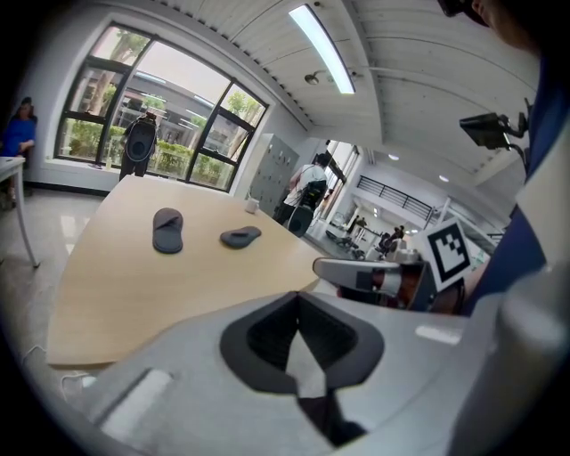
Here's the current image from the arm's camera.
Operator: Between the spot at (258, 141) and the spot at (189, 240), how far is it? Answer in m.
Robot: 2.61
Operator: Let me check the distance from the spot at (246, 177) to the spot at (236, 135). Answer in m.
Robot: 0.93
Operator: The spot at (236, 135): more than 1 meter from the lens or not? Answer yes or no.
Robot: yes
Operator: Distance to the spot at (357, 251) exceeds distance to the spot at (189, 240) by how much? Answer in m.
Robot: 2.76
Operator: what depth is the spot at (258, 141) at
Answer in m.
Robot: 2.32
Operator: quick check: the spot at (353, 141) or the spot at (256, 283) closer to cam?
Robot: spot at (256, 283)
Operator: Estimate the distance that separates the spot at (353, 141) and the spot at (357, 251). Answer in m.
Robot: 2.55
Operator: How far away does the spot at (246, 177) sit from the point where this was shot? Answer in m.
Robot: 2.42
